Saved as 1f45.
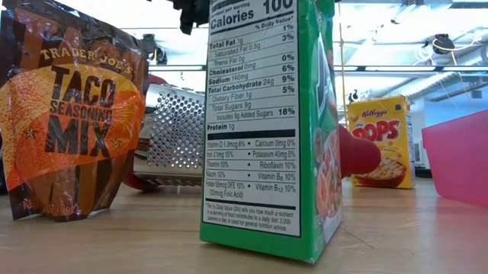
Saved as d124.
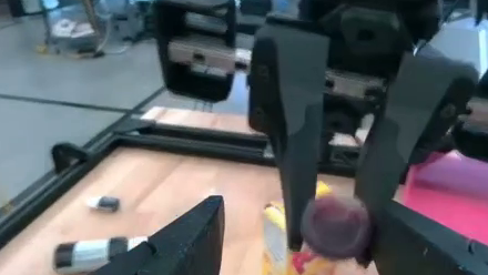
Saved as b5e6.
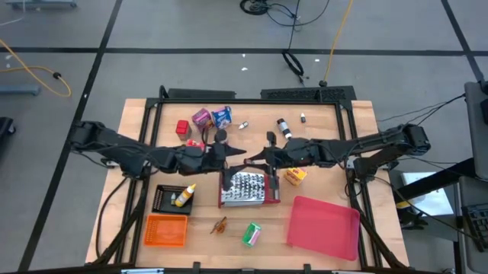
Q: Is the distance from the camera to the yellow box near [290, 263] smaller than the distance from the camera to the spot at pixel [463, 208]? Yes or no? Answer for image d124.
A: yes
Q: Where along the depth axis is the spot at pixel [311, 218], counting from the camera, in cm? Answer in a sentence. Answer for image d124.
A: The camera's distance to the spot at pixel [311, 218] comes out to 9cm.
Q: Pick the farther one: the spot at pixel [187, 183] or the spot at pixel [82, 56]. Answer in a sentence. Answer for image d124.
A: Checking the spot at pixel [187, 183] against the spot at pixel [82, 56], the farther from the camera turns out to be the spot at pixel [82, 56].
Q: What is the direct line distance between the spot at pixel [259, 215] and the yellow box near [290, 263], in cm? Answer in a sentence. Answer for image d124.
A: The spot at pixel [259, 215] and the yellow box near [290, 263] are 17cm apart.
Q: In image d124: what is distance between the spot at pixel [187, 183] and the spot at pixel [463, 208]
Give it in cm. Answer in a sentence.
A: The segment joining the spot at pixel [187, 183] and the spot at pixel [463, 208] has a length of 41cm.
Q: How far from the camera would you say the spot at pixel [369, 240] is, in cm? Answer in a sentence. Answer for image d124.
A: Relative to the camera, the spot at pixel [369, 240] sits at a depth of 10cm.
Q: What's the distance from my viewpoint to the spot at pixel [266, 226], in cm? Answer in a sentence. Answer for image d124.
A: Along the camera's viewing axis, the spot at pixel [266, 226] is 33cm out.
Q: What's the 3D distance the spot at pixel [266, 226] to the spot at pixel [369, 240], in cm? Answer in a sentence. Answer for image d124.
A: Going straight from the spot at pixel [266, 226] to the spot at pixel [369, 240] covers 24cm.
